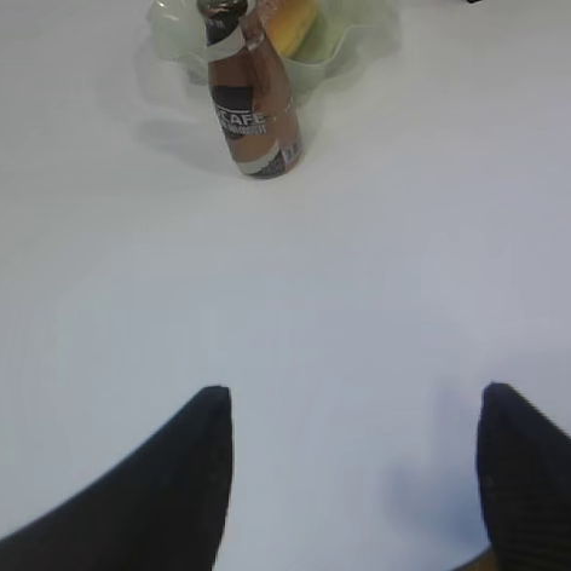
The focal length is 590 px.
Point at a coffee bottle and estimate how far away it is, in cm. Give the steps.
Pixel: (248, 75)
Edges: (211, 94), (286, 77)
Size in pixels = √((286 - 211)² + (94 - 77)²) = 77 px
True size ≈ 5.5 cm
Distance from the camera = focal length · true size / size in pixels = 590 · 5.5 / 77 = 42.1 cm
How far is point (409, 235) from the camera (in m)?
0.43
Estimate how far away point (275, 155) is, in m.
0.46
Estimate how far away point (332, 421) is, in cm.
35.5
